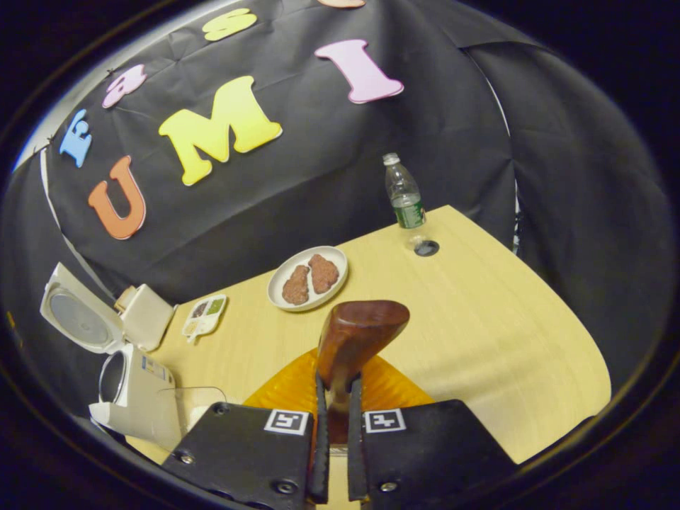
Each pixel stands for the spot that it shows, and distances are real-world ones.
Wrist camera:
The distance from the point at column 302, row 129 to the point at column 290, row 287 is 49 cm.
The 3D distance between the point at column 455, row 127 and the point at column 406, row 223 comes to 47 cm.
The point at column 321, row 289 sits 47 cm from the camera.
